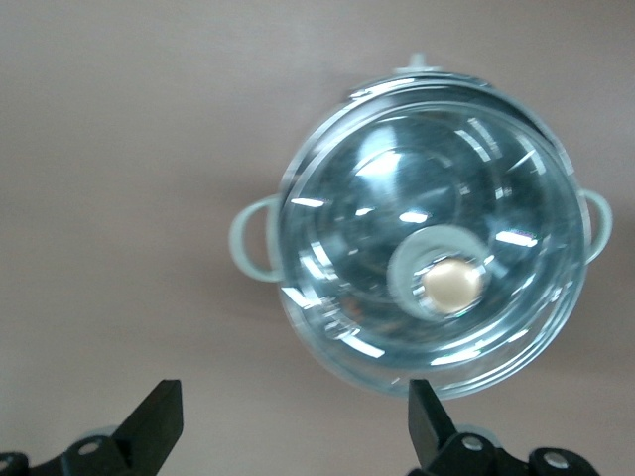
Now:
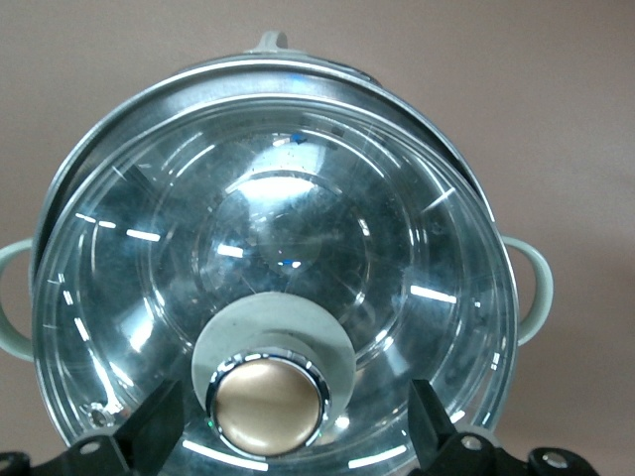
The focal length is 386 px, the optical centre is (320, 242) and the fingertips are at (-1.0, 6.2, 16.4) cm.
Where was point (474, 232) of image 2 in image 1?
[553, 182]
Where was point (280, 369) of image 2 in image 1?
[458, 262]
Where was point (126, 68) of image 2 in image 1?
[283, 74]
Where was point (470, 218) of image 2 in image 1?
[551, 173]
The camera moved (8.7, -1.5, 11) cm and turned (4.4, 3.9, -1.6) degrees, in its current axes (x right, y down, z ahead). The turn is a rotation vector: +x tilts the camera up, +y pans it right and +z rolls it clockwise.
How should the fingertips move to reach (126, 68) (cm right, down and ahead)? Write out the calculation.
Match in image 1: (283, 74)
Lens distortion: small
Without the rotation = (283, 74) rotated by (-4.4, -3.9, 1.6) degrees = (262, 106)
Disparity in x = 262 - 126 = 136 px
Pixels from centre = 262 - 320 = -58 px
Depth = (focal length * move right - pixels from centre * move ahead) / disparity = (386 * 8.7 - (-58) * 11) / 136 = (3358.2 - (-638)) / 136 = 3996.2 / 136 = 29.4 cm
Right of the camera ≈ -15.0 cm
Down from the camera ≈ -13.4 cm
Offset = (right, down, depth) - fingertips = (-15.0, -13.4, 29.4) - (-1.0, 6.2, 16.4) = (-14.0, -19.6, 13.0) cm
Between the fingers? no
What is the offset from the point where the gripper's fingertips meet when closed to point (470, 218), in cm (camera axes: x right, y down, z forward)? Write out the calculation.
Match in image 1: (551, 173)
Lens distortion: too large to triangulate
Estimated depth ≈ 18.5 cm
Right of the camera = (x - centre x) * depth / focal length = (470 - 320) * 18.5 / 386 = 7.2 cm
Down from the camera = (y - centre y) * depth / focal length = (218 - 242) * 18.5 / 386 = -1.2 cm
Offset = (right, down, depth) - fingertips = (7.2, -1.2, 18.5) - (-1.0, 6.2, 16.4) = (8.2, -7.4, 2.1) cm
Between the fingers? no
